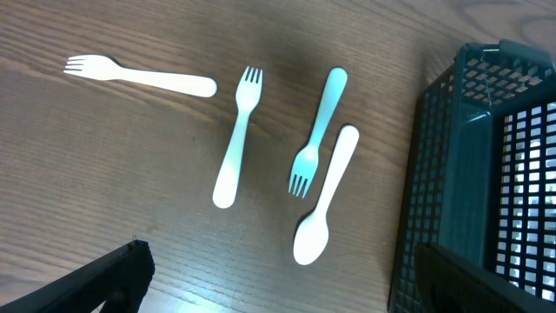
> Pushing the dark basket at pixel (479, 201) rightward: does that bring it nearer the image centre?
no
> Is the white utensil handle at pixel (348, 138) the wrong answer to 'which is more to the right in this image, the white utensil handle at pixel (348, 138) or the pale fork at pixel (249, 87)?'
no
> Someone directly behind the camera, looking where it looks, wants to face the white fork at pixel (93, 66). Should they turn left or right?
left
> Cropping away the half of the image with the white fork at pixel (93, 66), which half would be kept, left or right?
right
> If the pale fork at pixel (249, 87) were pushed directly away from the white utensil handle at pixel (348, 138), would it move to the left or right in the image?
left
